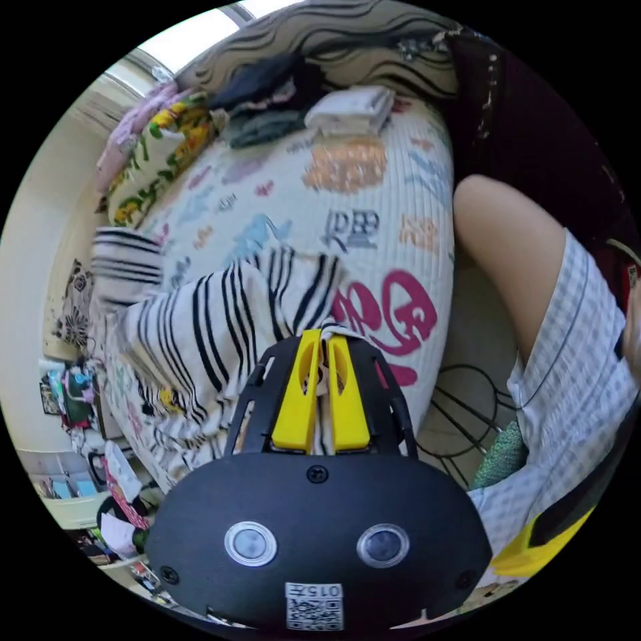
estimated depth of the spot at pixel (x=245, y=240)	45 cm
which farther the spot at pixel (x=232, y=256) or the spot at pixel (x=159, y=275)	The spot at pixel (x=159, y=275)
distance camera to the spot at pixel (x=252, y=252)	43 cm
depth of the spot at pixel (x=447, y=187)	32 cm
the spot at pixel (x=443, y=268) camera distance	33 cm
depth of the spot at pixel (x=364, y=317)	35 cm
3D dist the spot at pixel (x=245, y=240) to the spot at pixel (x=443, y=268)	49 cm
